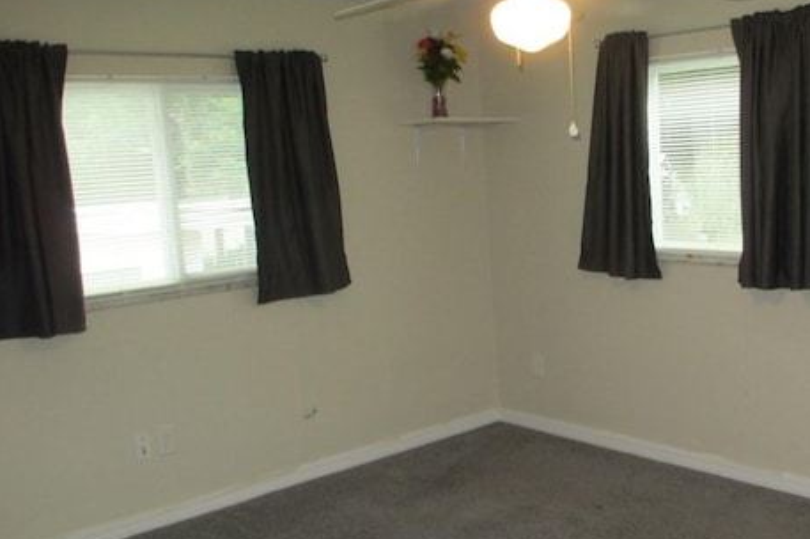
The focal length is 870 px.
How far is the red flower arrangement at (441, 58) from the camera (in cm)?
459.4
